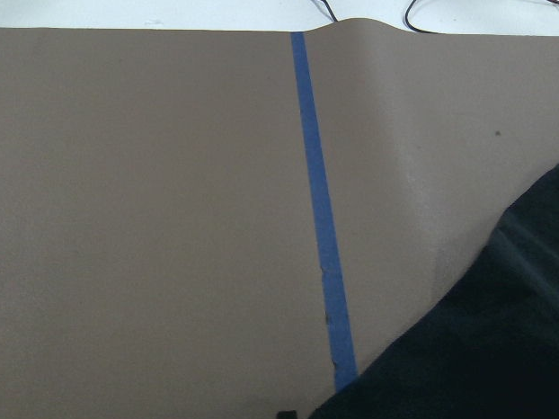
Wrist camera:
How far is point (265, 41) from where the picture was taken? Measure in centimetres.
31.9 centimetres
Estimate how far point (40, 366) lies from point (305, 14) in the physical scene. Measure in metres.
0.519 metres
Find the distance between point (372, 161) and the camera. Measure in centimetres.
24.8 centimetres
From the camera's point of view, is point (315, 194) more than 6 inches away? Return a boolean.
True
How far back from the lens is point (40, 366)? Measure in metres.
0.170 metres
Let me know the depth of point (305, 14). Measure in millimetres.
555 millimetres
